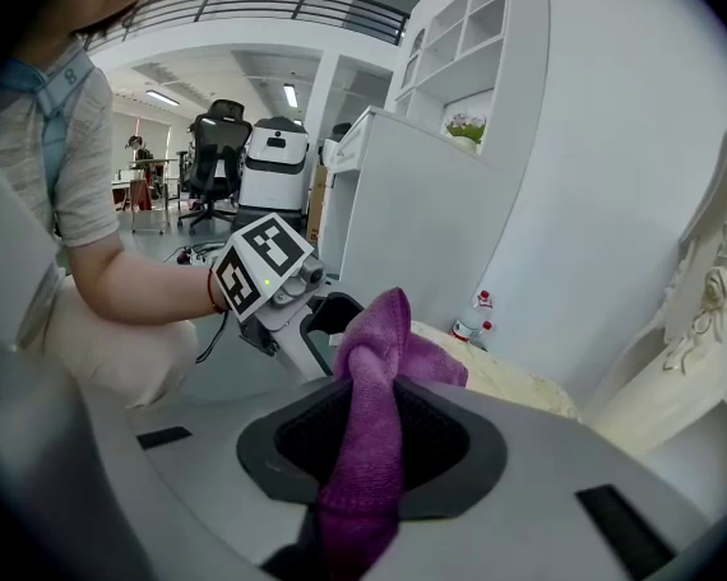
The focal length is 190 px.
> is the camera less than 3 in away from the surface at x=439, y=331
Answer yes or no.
No
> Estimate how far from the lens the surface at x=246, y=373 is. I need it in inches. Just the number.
22.6
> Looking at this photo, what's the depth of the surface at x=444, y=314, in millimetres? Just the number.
789
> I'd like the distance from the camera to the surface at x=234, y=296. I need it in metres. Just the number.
0.169
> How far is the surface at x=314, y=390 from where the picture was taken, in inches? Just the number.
3.5
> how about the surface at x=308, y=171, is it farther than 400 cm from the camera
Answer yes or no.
No
